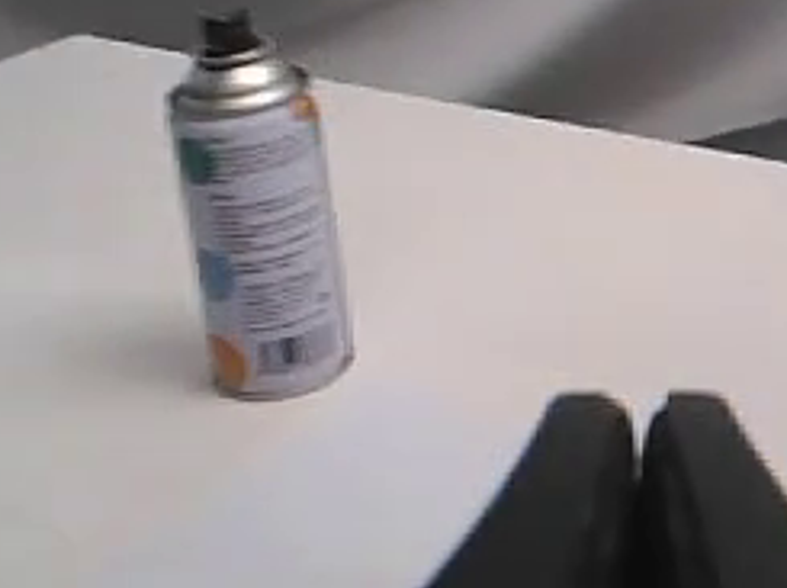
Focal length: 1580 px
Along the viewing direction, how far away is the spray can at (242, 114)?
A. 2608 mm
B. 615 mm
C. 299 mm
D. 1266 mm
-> B
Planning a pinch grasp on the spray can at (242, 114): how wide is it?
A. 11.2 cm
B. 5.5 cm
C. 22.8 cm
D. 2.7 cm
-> B
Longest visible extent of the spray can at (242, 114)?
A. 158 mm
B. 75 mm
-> A
